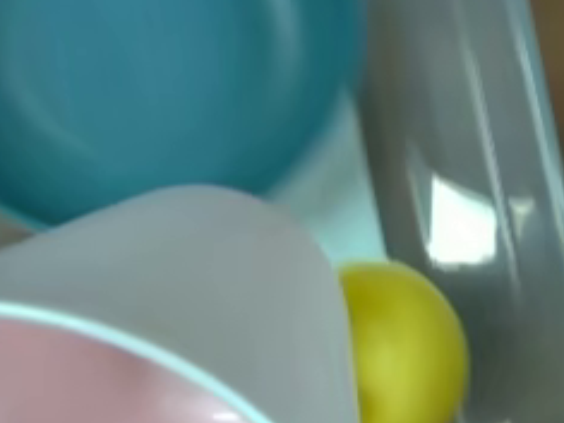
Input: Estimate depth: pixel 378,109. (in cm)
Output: 42.8 centimetres.
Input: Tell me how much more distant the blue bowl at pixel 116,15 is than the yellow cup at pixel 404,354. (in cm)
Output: 10.8 centimetres.
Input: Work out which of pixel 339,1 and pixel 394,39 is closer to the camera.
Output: Pixel 339,1.
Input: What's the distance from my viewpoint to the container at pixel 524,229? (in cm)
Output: 42.5 centimetres.
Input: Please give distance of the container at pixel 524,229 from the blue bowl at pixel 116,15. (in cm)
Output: 24.1 centimetres.
